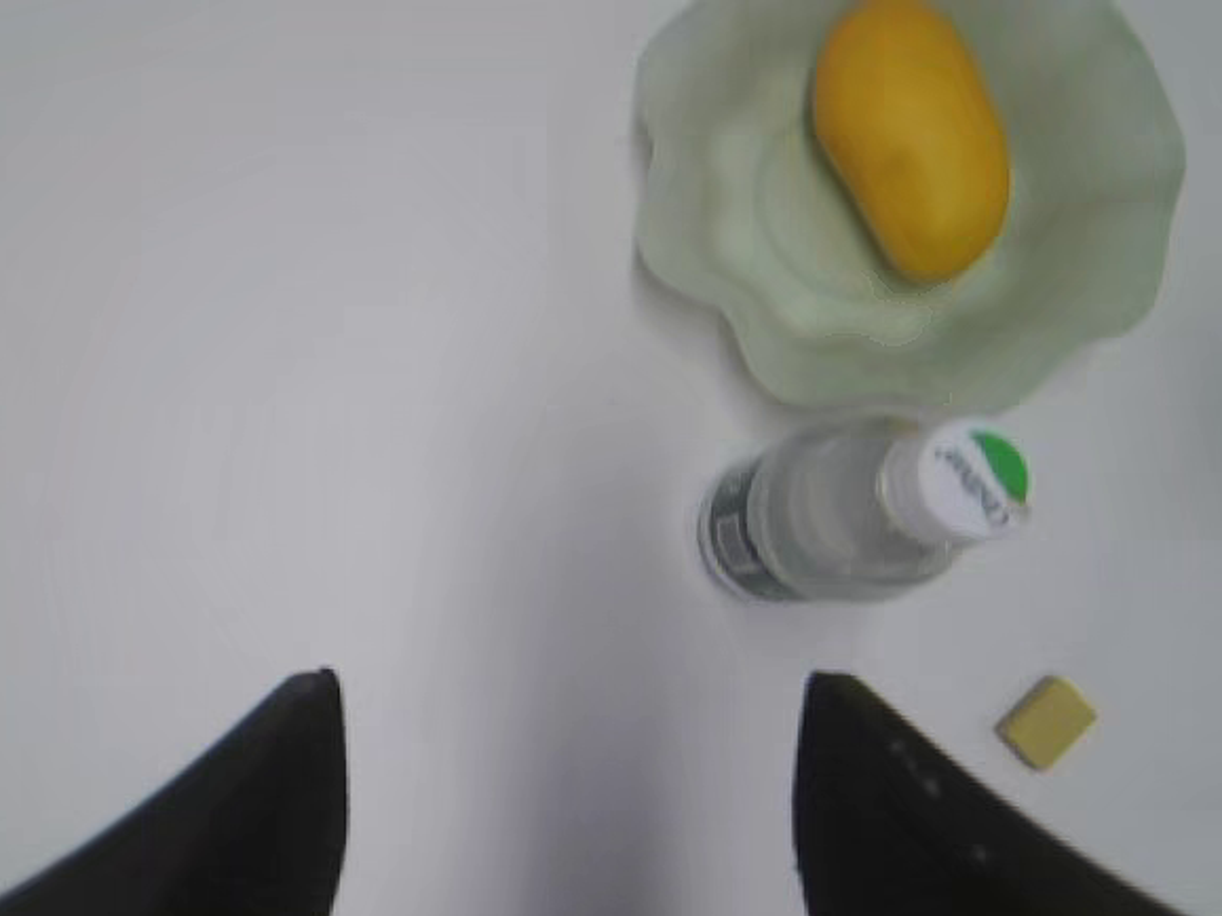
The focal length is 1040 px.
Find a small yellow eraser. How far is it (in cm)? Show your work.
Pixel: (1049, 718)
Edges: (1016, 752), (1077, 691)
Span in pixels = √((1077 - 1016)² + (752 - 691)²) = 86 px
Real span ≈ 3.4 cm
Distance = focal length · real span / span in pixels = 1040 · 3.4 / 86 = 41.1 cm
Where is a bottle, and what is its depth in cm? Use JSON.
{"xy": [857, 511], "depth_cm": 29.4}
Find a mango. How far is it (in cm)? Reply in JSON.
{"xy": [906, 117], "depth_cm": 39.9}
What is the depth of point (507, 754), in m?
0.404
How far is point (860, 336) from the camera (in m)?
0.434
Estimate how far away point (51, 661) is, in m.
0.398
